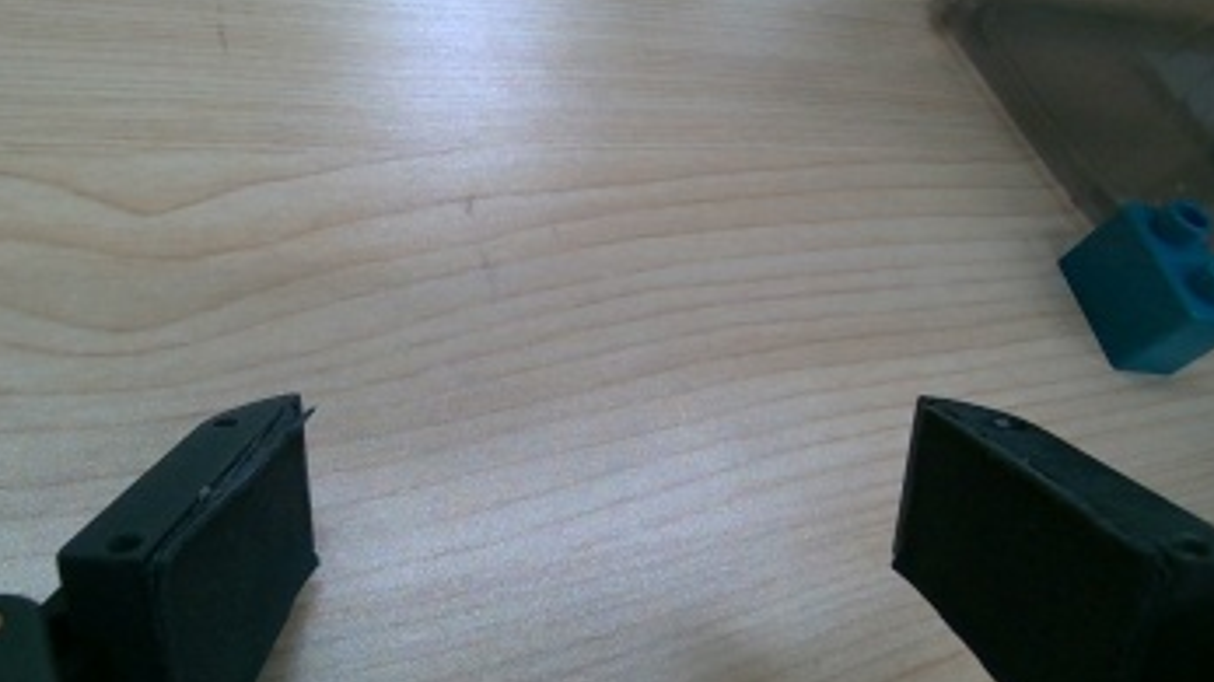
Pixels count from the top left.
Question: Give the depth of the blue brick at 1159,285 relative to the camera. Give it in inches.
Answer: about 6.1 inches

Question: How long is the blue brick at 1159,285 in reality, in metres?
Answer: about 0.034 metres

